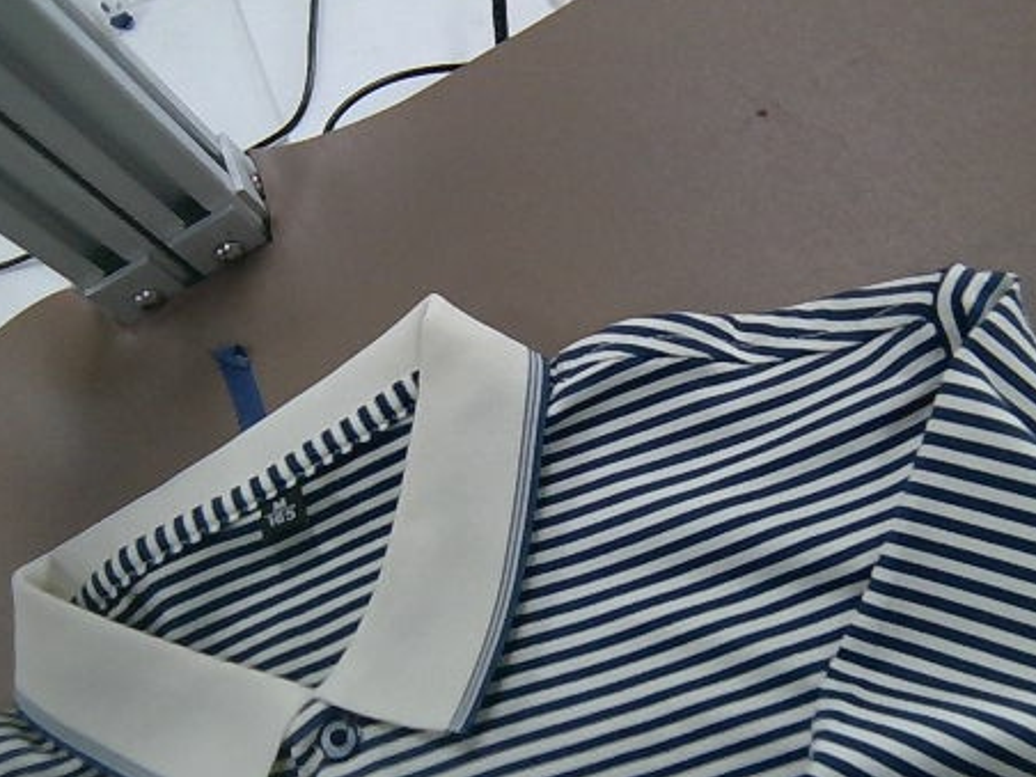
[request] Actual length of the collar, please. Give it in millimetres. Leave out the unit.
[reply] 160
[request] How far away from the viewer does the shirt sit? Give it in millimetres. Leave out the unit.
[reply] 274
